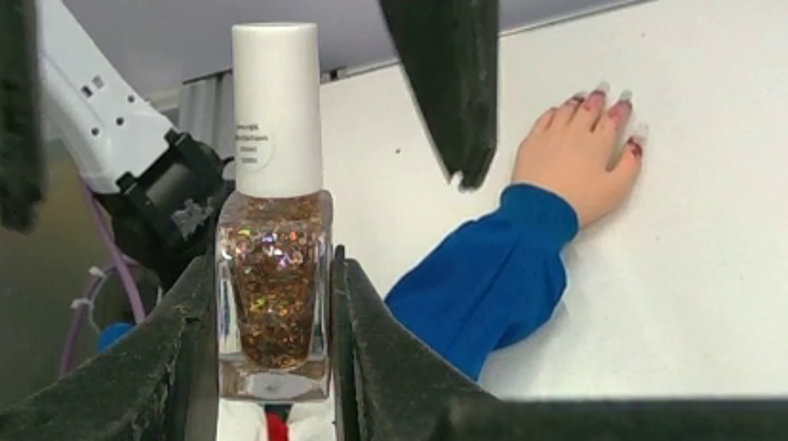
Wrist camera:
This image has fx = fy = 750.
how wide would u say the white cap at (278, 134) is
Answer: 1.4 cm.
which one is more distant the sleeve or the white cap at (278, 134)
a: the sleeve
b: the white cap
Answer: a: the sleeve
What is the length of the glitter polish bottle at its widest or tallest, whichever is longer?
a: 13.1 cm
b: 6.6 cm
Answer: b: 6.6 cm
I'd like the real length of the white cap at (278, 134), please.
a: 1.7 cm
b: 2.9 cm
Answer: b: 2.9 cm
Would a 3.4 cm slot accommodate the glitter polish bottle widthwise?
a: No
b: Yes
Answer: b: Yes
